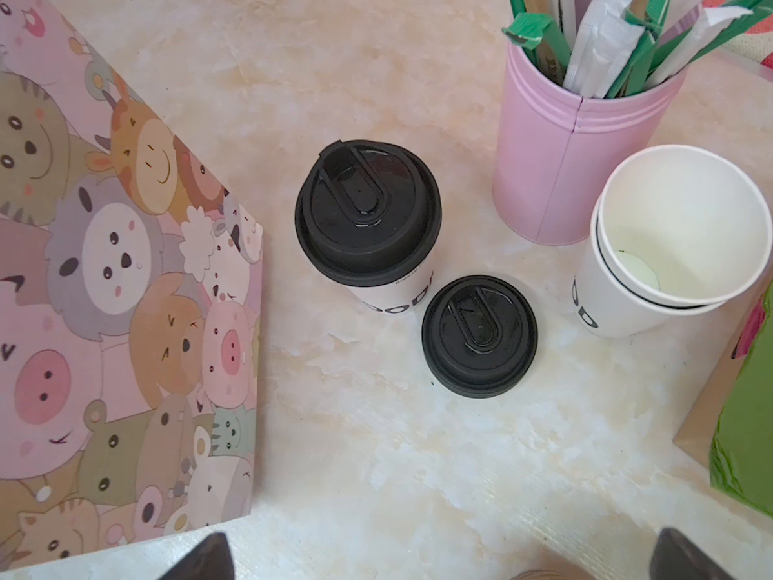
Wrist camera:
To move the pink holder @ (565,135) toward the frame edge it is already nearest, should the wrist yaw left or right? left
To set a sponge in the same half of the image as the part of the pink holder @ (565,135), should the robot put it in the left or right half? right
